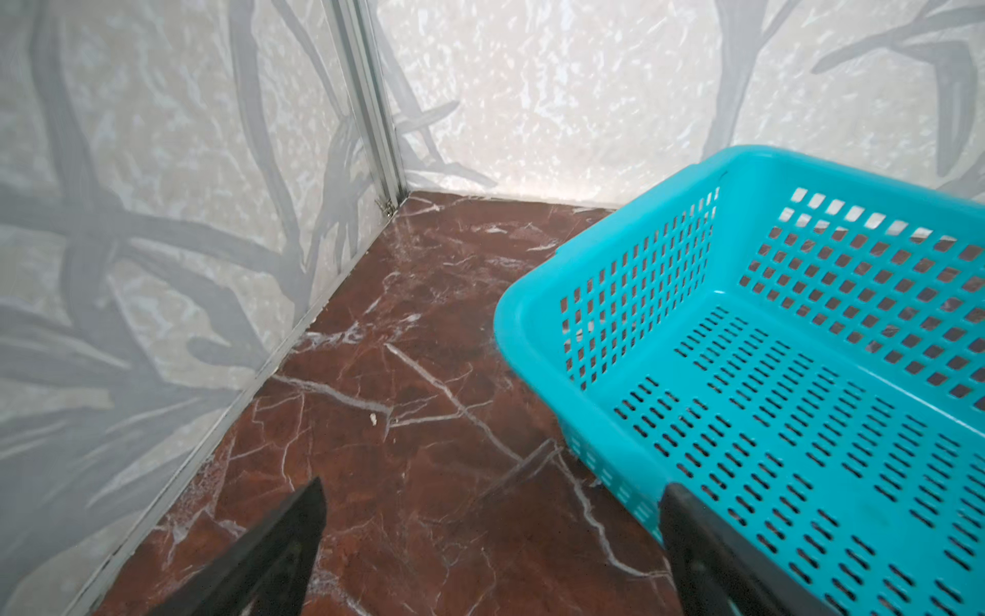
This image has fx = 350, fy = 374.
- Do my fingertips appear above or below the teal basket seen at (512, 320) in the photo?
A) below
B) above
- A) below
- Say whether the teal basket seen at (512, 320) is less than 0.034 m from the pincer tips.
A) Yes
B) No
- B) No
